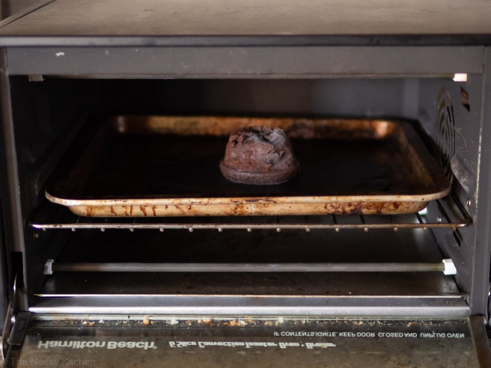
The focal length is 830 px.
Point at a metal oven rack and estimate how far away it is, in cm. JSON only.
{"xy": [274, 223], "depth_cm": 59.8}
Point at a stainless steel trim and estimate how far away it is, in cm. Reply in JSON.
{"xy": [255, 307], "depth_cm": 59.7}
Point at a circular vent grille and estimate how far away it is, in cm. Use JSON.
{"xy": [445, 133], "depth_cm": 65.7}
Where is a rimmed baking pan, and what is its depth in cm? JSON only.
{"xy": [201, 189], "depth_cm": 67.0}
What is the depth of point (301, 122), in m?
0.769
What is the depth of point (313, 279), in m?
0.627
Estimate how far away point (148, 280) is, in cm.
62.9
